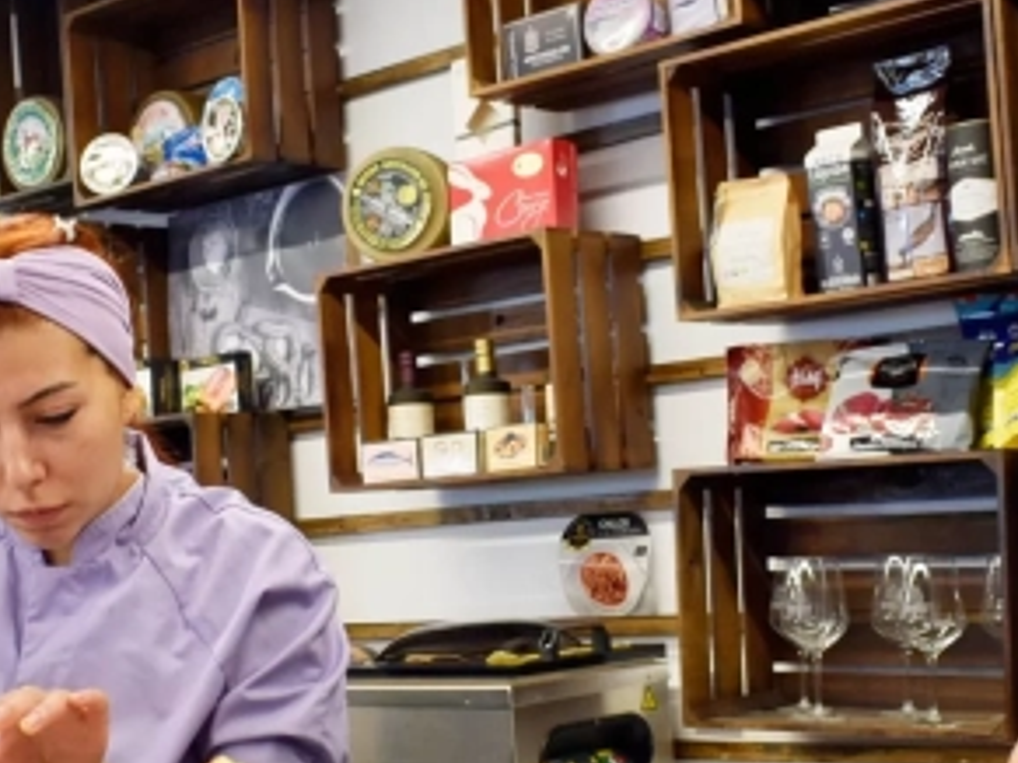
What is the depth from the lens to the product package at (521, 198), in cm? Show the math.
Edges: (449, 200), (577, 180)
Physical size parallel to the image plane ≈ 27.7 cm
Apparent size = √((577 − 449)² + (200 − 180)²) = 130 px
Focal length ≈ 1810 px
Depth = focal length × physical size ÷ apparent size = 1810 × 27.7 ÷ 130 = 385.7 cm
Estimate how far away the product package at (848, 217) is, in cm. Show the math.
Edges: (835, 125), (849, 288)
Physical size parallel to the image plane ≈ 29.4 cm
Apparent size = √((849 − 835)² + (288 − 125)²) = 164 px
Depth = focal length × physical size ÷ apparent size = 1810 × 29.4 ÷ 164 = 324.5 cm
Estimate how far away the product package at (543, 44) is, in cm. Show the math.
Edges: (501, 52), (583, 31)
Physical size parallel to the image plane ≈ 17.2 cm
Apparent size = √((583 − 501)² + (52 − 31)²) = 85 px
Depth = focal length × physical size ÷ apparent size = 1810 × 17.2 ÷ 85 = 366.3 cm
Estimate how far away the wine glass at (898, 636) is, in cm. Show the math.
Edges: (895, 554), (901, 713)
Physical size parallel to the image plane ≈ 28.4 cm
Apparent size = √((901 − 895)² + (713 − 554)²) = 159 px
Depth = focal length × physical size ÷ apparent size = 1810 × 28.4 ÷ 159 = 323.3 cm
